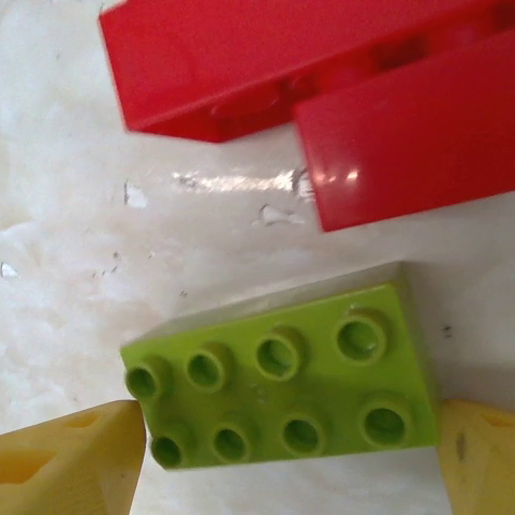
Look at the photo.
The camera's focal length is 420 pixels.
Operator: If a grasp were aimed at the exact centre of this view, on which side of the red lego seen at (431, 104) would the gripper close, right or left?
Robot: left
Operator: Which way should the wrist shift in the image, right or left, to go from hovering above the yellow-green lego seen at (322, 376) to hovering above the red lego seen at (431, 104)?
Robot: right
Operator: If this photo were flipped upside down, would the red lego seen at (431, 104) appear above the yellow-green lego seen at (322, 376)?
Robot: no
